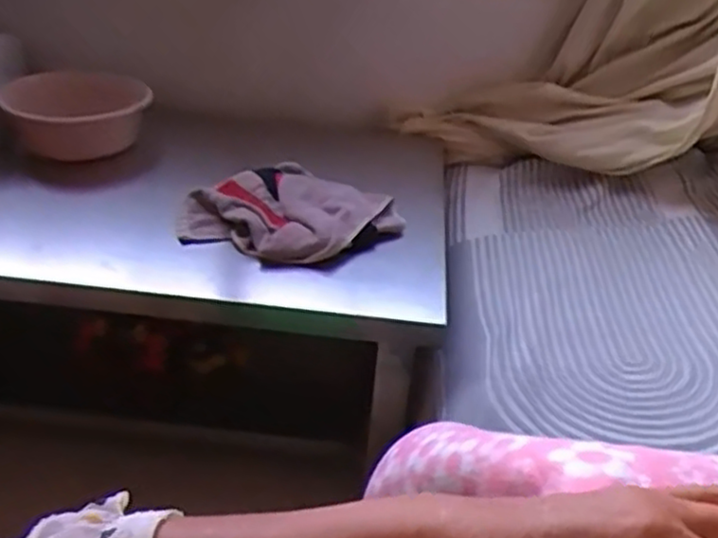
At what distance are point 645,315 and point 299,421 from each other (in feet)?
2.268

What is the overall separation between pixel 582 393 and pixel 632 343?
130mm

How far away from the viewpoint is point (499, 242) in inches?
47.13

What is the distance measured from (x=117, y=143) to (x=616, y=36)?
0.921m

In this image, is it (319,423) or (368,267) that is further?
(319,423)

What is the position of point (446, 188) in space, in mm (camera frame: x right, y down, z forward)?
(168, -153, 1427)

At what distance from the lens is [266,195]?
1168 millimetres

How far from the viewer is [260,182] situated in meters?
1.177

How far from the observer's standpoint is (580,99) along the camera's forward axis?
1.451m

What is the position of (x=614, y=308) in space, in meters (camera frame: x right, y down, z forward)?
(0.350, 0.054, 1.022)

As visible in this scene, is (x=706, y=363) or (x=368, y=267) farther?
(x=368, y=267)

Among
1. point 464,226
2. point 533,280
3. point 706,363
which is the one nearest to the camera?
point 706,363

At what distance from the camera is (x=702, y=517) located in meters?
0.302

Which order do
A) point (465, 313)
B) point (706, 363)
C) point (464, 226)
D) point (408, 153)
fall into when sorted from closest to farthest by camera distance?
1. point (706, 363)
2. point (465, 313)
3. point (464, 226)
4. point (408, 153)

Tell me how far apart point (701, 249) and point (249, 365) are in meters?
0.766

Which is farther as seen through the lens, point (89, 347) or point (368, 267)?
point (89, 347)

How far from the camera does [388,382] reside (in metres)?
1.024

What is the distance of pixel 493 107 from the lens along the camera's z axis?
1480 millimetres

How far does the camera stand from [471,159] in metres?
1.441

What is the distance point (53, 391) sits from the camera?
1.270m

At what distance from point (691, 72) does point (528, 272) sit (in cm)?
55.6

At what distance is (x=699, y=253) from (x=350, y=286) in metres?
0.544

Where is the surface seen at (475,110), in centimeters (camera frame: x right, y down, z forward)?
(23.4, -31.7, 149.2)
